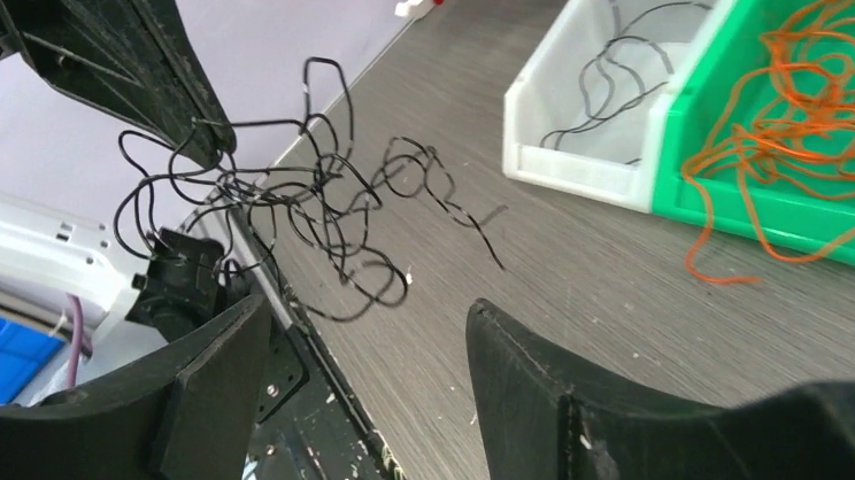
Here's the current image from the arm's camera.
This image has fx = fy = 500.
Q: Would the green tray near (805,221) be close enough for the gripper if its fingertips can move just 20 inches?
A: No B: Yes
A: B
Q: Across the image, toward the green tray near (805,221), which way does the white bin near (594,163) need to go? Left or right?
A: right B: left
A: A
Q: After the gripper moves 20 inches in its pointing direction, are the fingertips beyond the point level with the white bin near (594,163)?
A: Yes B: No
A: A
